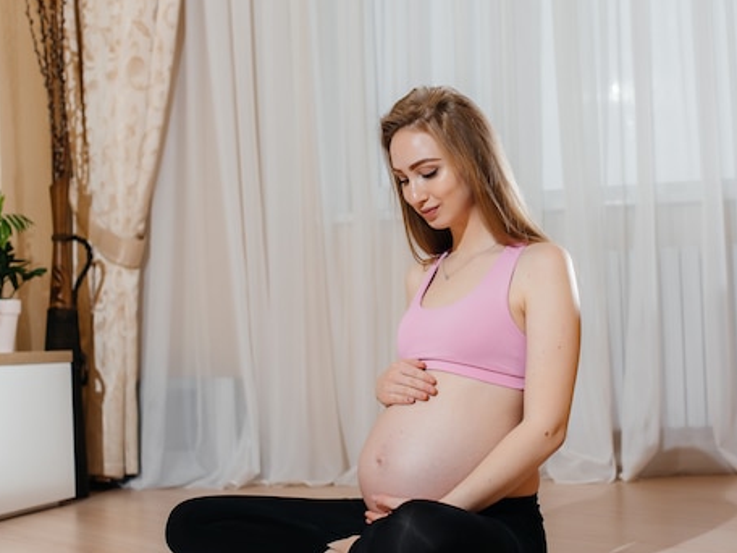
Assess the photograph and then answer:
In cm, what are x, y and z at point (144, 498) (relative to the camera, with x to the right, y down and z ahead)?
(-62, 62, 302)

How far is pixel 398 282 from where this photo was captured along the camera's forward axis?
3.08 meters

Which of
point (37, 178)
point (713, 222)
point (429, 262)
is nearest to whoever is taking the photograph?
point (429, 262)

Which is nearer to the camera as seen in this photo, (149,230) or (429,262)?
(429,262)

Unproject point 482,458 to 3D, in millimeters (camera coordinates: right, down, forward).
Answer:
(167, 267, 1574)

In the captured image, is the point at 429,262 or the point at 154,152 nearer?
the point at 429,262

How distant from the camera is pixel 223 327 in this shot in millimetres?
3303

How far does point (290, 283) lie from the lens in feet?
10.5

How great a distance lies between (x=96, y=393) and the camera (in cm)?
333

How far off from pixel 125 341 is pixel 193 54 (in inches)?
35.3

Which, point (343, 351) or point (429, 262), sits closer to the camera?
point (429, 262)

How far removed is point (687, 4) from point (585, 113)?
15.8 inches

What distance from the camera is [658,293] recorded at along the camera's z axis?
9.48 feet

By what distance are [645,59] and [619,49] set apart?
81 mm

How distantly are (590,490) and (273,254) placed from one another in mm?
1147

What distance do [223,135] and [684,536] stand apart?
1822 mm

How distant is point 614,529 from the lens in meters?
2.17

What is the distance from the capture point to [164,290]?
3322 millimetres

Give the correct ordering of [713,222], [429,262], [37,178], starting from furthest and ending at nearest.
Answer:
[37,178], [713,222], [429,262]

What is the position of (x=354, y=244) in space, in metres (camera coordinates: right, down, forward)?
(-0.04, -0.09, 3.12)

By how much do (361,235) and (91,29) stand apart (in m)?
1.08

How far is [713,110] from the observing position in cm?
284

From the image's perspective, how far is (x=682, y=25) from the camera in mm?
2895
